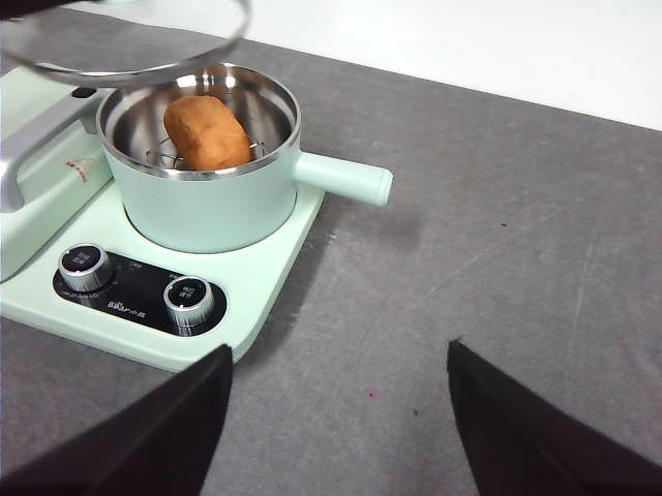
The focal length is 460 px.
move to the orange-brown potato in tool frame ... Left: 0.101 m, up: 0.018 m, forward: 0.268 m.
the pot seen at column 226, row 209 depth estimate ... 0.357 m.
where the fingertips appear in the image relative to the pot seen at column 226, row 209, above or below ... Below.
